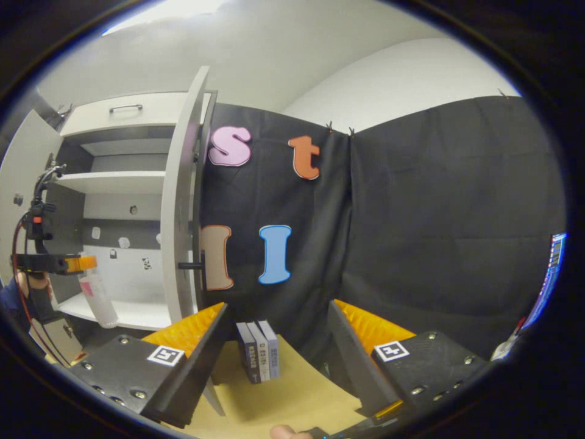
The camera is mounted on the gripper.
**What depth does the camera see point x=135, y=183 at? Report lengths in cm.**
43 cm.

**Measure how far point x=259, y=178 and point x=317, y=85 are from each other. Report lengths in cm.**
138 cm.

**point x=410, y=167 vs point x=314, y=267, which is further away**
Point x=314, y=267.

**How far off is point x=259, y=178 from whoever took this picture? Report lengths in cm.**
83 cm.

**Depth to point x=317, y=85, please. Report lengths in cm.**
139 cm.

